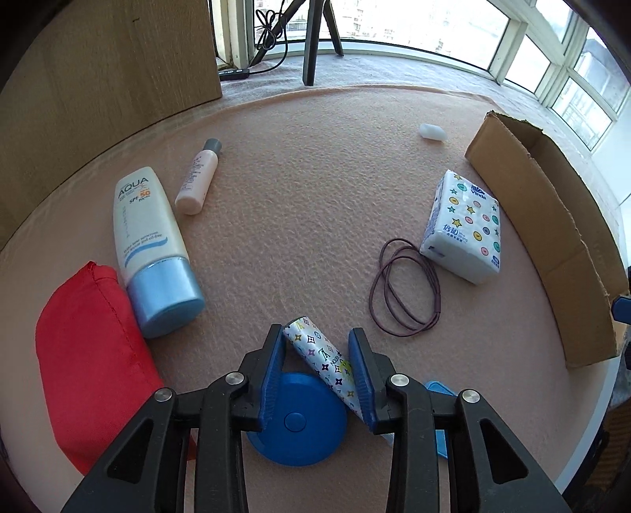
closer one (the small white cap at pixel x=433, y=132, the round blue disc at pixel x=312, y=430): the round blue disc
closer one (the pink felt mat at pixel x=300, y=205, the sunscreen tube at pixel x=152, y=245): the sunscreen tube
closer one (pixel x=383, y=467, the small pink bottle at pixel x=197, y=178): pixel x=383, y=467
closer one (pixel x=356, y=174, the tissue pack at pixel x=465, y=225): the tissue pack at pixel x=465, y=225
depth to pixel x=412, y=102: 25.6 centimeters
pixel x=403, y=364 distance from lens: 12.4 centimeters
